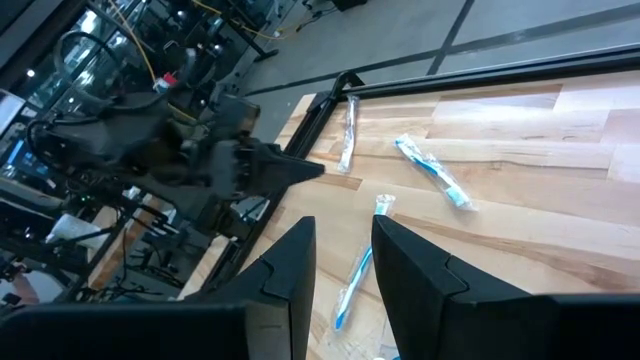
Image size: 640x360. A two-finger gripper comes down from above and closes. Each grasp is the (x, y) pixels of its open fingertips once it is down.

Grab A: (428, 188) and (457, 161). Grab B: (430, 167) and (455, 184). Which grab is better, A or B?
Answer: A

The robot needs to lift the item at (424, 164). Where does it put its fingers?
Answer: [[427, 181], [448, 162]]

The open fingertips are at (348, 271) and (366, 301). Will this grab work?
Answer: Yes

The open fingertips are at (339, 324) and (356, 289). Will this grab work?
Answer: No

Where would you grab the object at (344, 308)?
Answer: [[340, 286], [369, 297]]

